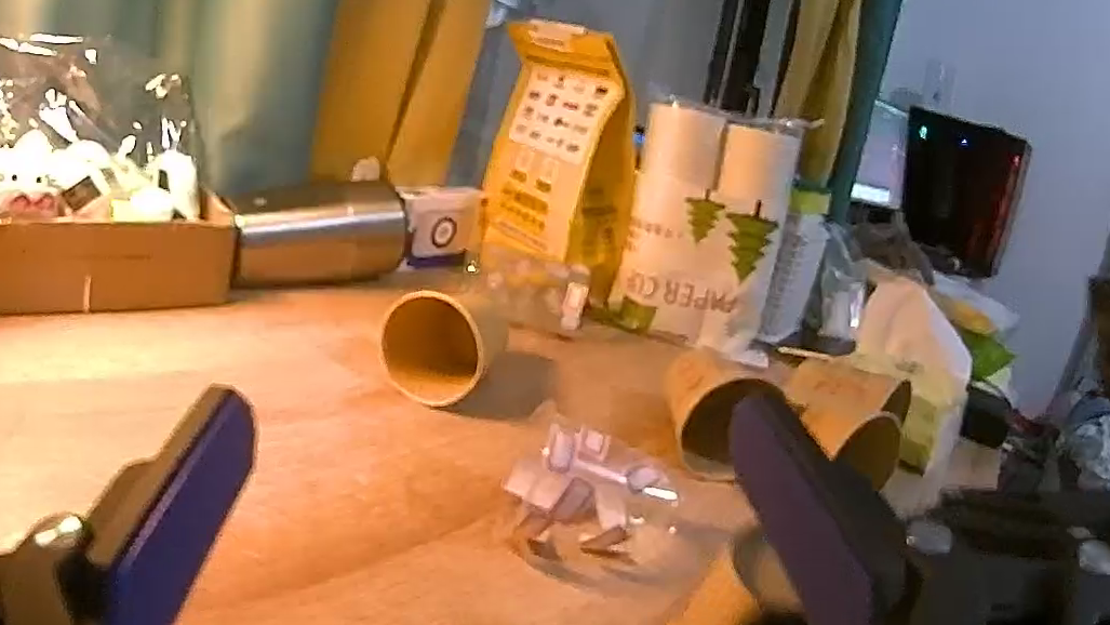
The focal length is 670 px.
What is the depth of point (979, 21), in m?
1.745
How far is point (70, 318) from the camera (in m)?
0.382
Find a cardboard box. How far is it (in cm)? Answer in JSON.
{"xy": [49, 245], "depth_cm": 35.7}
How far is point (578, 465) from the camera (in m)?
0.275
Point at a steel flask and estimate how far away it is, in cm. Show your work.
Location: (320, 230)
Edges: (314, 183), (322, 284)
Apparent span = √((322 - 314)² + (284 - 183)²) = 101 px
Real span ≈ 8.6 cm
Depth = focal length · real span / apparent span = 670 · 8.6 / 101 = 57.0 cm
